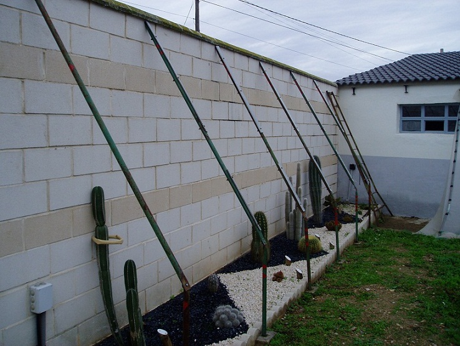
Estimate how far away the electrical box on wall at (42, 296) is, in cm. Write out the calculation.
Edge pixels: (40, 283), (40, 313)
True span ≈ 21.4 cm
Span in pixels = 313 - 283 = 30 px
Focal length ≈ 420 px
Depth = focal length × true span / span in pixels = 420 × 21.4 / 30 = 299.6 cm
